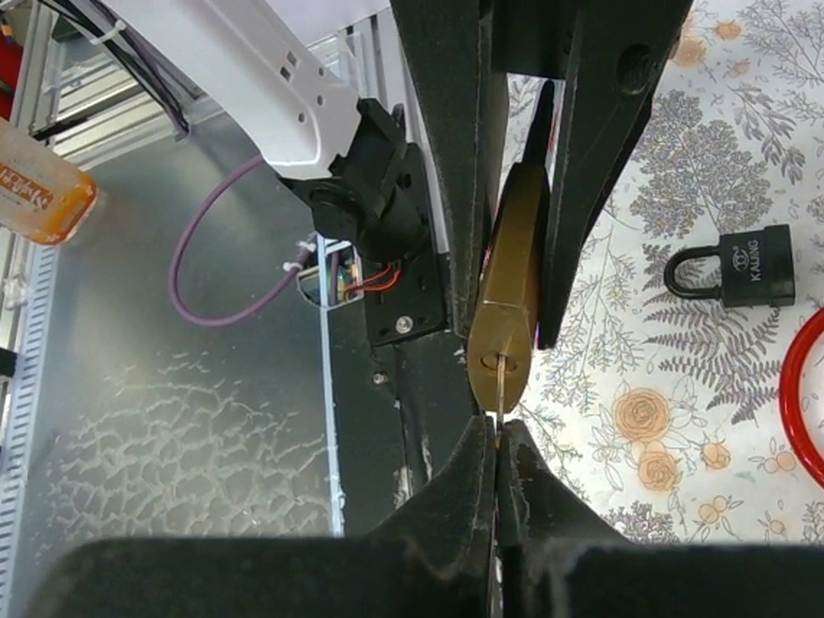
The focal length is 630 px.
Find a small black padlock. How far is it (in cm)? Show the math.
Position in the image: (751, 251)
Opposite edges: (663, 271), (793, 264)
Span in the image = √((793 − 663)² + (271 − 264)²) = 130 px
True span ≈ 8.8 cm
Distance = focal length × true span / span in the image = 630 × 8.8 / 130 = 42.6 cm
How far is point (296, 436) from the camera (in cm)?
52.3
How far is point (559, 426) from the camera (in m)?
0.461
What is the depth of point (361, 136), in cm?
43.4
